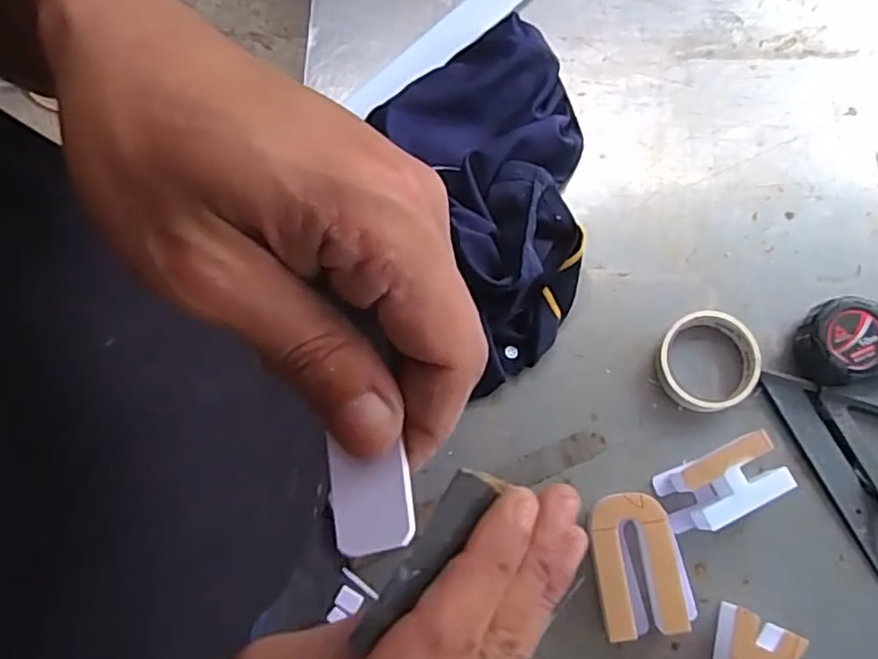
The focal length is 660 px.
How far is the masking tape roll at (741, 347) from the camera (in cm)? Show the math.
Edge pixels: (654, 363), (761, 363)
Physical span ≈ 9.9 cm
Apparent span = 761 - 654 = 107 px
Depth = focal length · physical span / apparent span = 660 · 9.9 / 107 = 61.1 cm
